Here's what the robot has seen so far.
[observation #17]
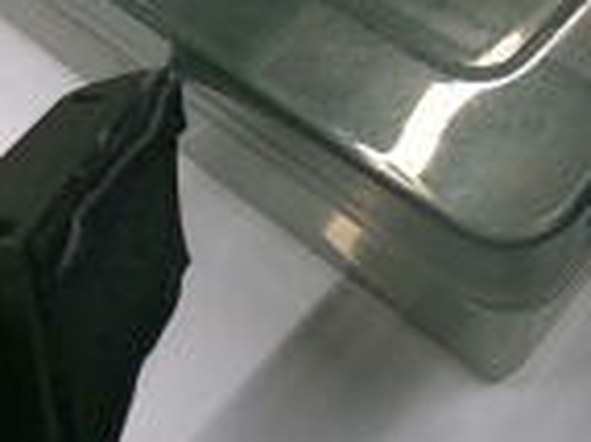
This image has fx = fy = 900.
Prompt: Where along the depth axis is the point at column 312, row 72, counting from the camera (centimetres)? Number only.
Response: 9.1

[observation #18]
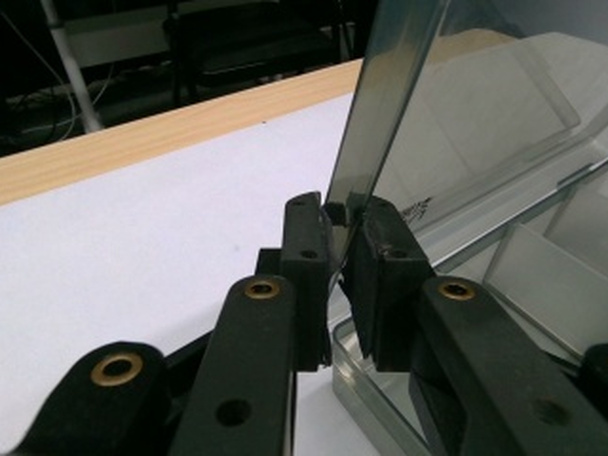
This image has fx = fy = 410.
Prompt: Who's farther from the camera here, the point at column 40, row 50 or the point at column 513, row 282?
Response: point at column 40, row 50

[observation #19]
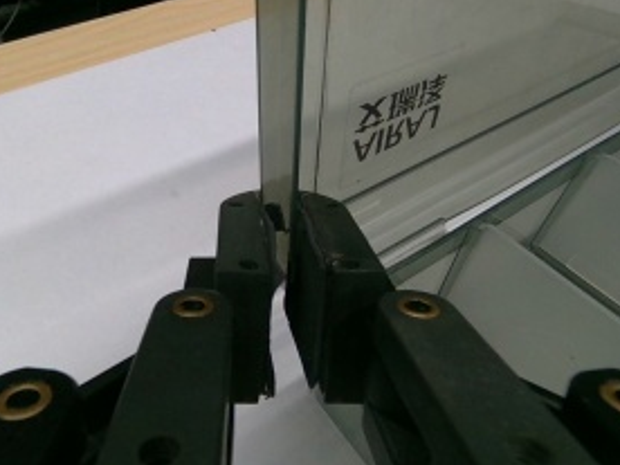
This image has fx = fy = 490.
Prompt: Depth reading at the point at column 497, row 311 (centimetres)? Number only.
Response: 12.6

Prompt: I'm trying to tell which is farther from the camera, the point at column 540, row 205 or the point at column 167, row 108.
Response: point at column 167, row 108

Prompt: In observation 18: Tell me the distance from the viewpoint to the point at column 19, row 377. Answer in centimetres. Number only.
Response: 16.9

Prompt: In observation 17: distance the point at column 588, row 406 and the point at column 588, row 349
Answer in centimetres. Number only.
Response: 0.8

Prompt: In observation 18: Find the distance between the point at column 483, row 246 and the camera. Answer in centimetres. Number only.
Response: 17.4

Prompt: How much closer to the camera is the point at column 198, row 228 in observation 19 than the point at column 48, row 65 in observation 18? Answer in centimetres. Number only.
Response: 126.6

